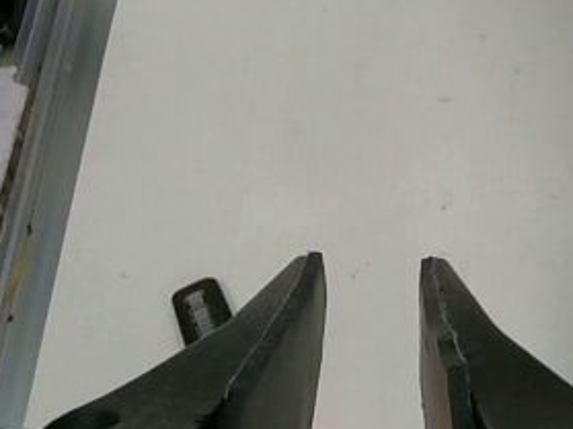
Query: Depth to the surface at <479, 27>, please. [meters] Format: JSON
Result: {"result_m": 0.452}
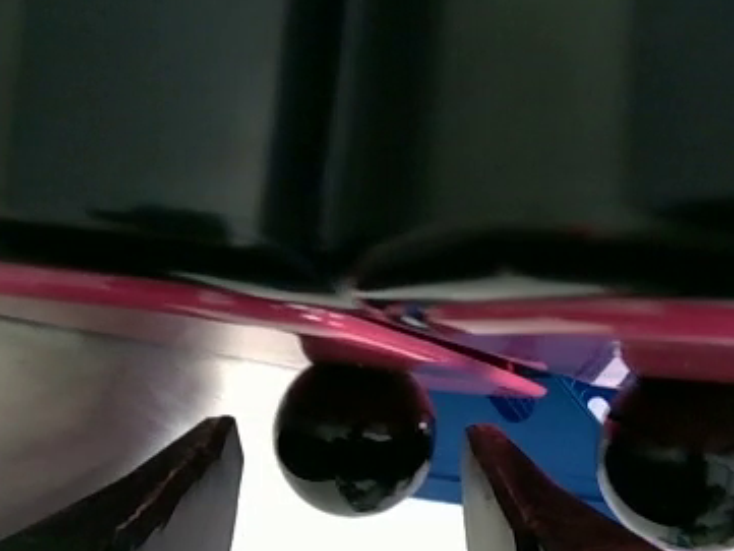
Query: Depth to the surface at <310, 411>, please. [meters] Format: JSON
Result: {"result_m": 0.140}
